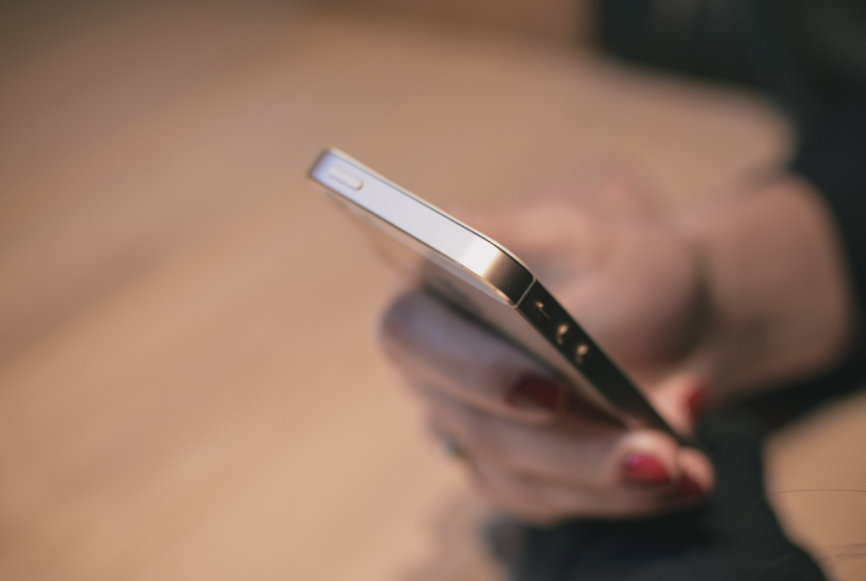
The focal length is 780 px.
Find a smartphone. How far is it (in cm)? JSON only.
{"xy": [482, 287], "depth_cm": 14.9}
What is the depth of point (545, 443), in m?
0.219
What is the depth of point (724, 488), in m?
0.219
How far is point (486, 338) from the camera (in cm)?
20.2
